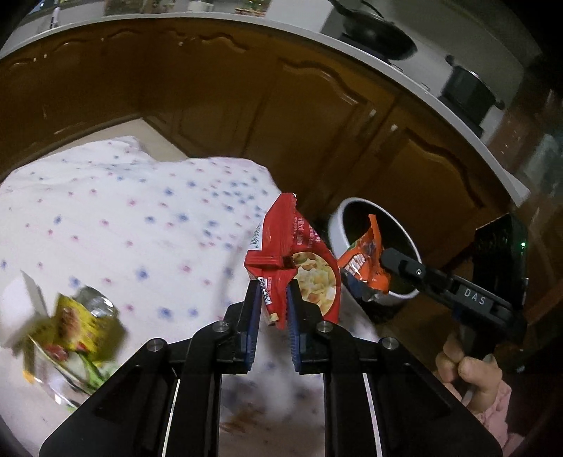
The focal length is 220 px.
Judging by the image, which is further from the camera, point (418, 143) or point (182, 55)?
point (182, 55)

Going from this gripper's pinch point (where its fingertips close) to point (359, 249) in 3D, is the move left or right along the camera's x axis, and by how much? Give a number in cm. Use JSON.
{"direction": "right", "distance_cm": 7.6}

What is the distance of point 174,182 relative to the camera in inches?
11.08

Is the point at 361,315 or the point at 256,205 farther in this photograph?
the point at 256,205

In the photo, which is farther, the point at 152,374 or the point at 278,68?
the point at 278,68

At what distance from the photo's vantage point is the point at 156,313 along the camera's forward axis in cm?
17.6

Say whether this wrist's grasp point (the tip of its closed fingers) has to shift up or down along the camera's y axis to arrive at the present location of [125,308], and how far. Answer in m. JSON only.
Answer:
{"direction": "down", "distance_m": 0.039}

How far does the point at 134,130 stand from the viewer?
106.5cm

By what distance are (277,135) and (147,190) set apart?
555 mm

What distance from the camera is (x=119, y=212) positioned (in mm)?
221

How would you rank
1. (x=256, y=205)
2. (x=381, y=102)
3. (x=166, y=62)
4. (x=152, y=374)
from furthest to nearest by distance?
(x=166, y=62) > (x=381, y=102) > (x=256, y=205) > (x=152, y=374)

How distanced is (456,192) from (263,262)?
0.614m

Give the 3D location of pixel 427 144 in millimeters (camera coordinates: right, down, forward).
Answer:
(416, -233, 437)

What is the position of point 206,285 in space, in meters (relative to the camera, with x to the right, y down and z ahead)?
(-0.066, 0.055, 0.211)

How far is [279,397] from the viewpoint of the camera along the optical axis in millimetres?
161

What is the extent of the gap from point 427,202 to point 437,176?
3.39 inches

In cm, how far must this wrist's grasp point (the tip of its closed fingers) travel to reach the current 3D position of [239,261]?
11.9

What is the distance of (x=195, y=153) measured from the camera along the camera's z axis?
1008 mm

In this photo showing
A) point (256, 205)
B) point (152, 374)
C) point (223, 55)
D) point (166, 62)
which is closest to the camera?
point (152, 374)

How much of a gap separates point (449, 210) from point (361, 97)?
0.409m

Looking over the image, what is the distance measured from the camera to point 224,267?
9.03 inches

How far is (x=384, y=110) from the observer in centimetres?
46.0

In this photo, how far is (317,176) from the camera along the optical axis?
0.695m

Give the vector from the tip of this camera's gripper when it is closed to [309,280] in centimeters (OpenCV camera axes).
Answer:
(2.6, -0.1, 1.6)

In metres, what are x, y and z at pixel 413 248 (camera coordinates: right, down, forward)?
(0.279, 0.032, 0.363)

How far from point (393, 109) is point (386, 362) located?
2.000ft

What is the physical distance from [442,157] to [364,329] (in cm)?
50.5
